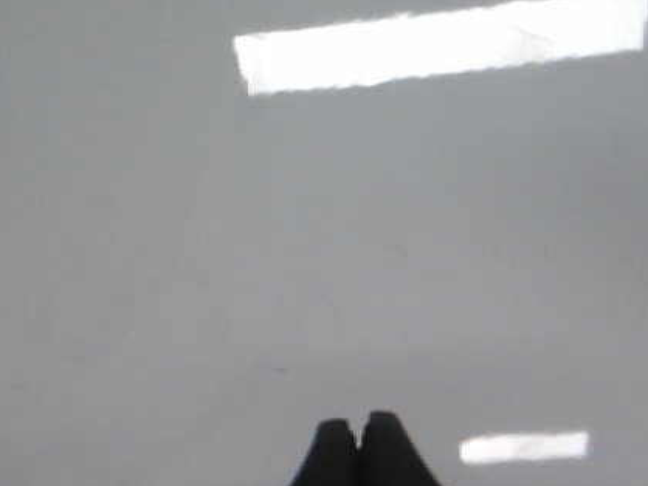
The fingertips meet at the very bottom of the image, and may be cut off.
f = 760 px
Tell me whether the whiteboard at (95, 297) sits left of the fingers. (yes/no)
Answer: yes
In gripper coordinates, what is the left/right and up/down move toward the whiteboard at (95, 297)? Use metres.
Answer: left 0.116 m, then down 0.060 m
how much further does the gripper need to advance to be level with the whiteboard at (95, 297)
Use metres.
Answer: 0.212 m
